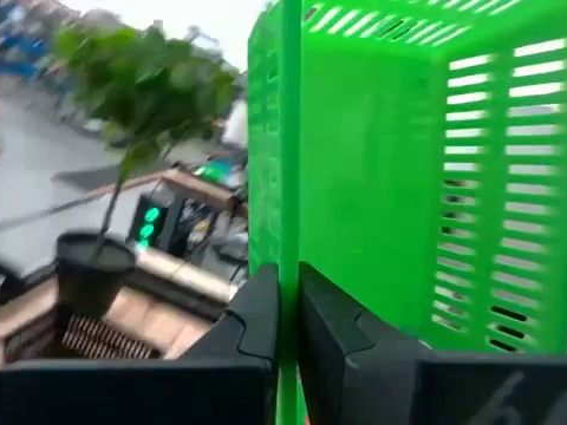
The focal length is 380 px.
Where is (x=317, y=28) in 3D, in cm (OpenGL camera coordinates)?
(1.5, 8.4, -17.7)

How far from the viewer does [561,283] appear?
16.0cm

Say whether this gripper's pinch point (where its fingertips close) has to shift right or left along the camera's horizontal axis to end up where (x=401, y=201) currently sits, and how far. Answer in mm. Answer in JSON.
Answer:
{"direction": "right", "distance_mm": 60}

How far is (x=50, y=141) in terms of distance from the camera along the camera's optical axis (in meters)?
4.68

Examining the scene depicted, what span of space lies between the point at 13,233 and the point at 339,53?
2.79 metres

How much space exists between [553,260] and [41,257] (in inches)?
100.70

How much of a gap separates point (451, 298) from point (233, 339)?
171 mm

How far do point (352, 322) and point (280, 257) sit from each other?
0.03m

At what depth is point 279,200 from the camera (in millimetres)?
100

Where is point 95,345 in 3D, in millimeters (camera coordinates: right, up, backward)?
(-245, -173, -475)

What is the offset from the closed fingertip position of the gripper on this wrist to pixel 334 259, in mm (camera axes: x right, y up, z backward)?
(25, -4, -87)

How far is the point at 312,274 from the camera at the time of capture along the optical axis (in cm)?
9.6

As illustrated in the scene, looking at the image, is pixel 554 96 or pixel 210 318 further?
pixel 210 318

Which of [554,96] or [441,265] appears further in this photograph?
[441,265]

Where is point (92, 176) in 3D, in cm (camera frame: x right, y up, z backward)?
(-207.9, 39.3, -399.5)

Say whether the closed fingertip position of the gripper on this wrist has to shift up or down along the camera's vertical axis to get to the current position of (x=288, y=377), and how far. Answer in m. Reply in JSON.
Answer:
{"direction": "down", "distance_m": 0.022}

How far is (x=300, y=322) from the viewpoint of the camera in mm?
83

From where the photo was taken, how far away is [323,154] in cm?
19.0

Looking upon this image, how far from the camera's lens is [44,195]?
9.976ft

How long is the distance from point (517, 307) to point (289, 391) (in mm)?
125

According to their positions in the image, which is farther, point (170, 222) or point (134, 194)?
point (134, 194)

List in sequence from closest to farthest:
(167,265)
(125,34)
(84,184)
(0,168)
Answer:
(125,34) → (167,265) → (0,168) → (84,184)

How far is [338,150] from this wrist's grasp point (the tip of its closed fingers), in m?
0.10

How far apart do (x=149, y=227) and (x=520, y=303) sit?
97.33 inches

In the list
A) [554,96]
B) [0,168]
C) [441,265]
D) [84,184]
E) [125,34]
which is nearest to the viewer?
[554,96]

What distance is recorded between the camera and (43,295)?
555 millimetres

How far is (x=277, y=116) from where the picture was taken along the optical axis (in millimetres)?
99
